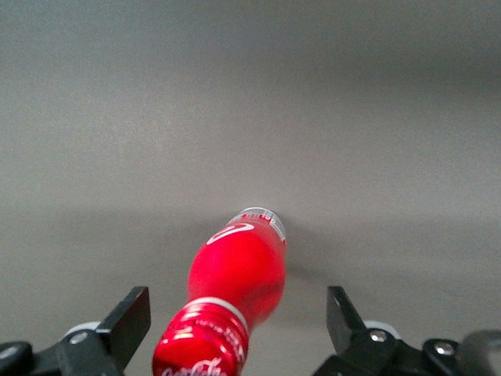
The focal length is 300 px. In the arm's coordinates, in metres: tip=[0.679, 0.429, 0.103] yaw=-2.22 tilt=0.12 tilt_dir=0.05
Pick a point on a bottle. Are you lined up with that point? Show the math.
Bottle: at (236, 301)
Going straight down, the gripper lands at: (235, 292)
Offset right in the image ≈ 0.007 m
Offset up in the image ≈ 0.013 m, after correcting for the viewing angle (in raw pixels, the point is below the landing spot)
Image right, in the arm's axes = (cos(yaw), sin(yaw)) = (cos(-2.22), sin(-2.22)) = (-0.605, -0.797)
Image up, in the arm's axes = (-sin(yaw), cos(yaw)) = (0.797, -0.605)
Move = offset right * image right + offset up * image up = 0.007 * (-0.605, -0.797) + 0.013 * (0.797, -0.605) = (0.006, -0.013) m
Goal = tip + move = (0.679, 0.429) + (0.006, -0.013) = (0.685, 0.416) m
Distance to move = sqrt(0.006^2 + (-0.013)^2) = 0.014 m
Lined up (within 0.02 m)? 0.014 < 0.02, so yes
